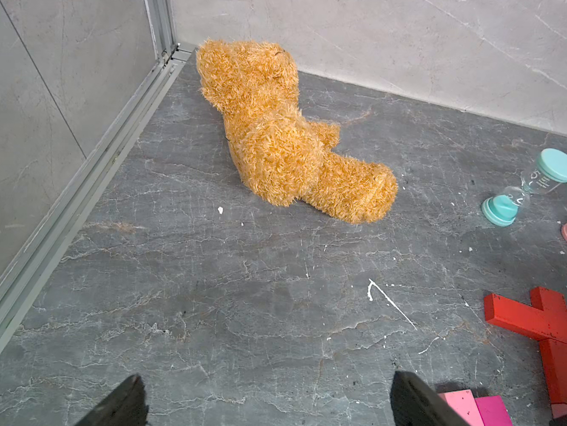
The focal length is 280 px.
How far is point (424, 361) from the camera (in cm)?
29.5
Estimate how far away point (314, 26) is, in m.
0.490
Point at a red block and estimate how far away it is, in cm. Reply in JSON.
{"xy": [559, 356], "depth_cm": 29.9}
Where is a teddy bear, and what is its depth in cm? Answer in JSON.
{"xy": [287, 162], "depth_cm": 21.9}
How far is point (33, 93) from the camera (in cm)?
32.5
